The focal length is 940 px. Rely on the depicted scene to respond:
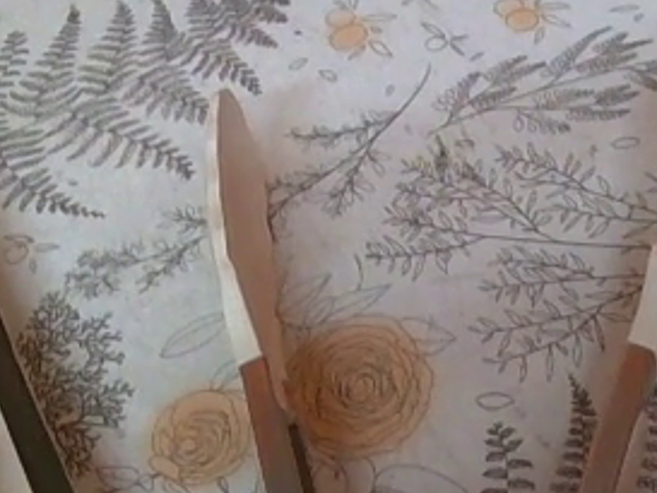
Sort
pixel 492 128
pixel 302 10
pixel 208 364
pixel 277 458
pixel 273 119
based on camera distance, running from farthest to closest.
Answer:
pixel 302 10
pixel 273 119
pixel 492 128
pixel 208 364
pixel 277 458

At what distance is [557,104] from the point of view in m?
0.281

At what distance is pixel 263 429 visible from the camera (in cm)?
21.4

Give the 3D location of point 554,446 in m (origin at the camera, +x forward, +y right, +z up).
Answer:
(0.219, 0.054, -0.048)

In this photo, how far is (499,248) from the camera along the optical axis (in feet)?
0.835

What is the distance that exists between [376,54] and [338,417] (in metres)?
0.129

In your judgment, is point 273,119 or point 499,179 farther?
point 273,119

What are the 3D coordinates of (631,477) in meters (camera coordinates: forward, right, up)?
(0.210, 0.071, -0.054)

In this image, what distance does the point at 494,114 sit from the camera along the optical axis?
283 mm

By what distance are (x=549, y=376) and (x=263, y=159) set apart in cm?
11.3

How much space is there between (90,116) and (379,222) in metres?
0.110

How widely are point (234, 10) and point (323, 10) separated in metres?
0.032

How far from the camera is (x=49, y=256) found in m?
0.287

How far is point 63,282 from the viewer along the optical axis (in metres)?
0.279

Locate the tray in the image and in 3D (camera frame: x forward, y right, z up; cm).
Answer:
(22, 429), at (23.5, -7.4, -4.5)

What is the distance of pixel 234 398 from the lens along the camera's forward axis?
24.5cm

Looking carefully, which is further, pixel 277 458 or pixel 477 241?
pixel 477 241

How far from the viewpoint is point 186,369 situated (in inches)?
9.98
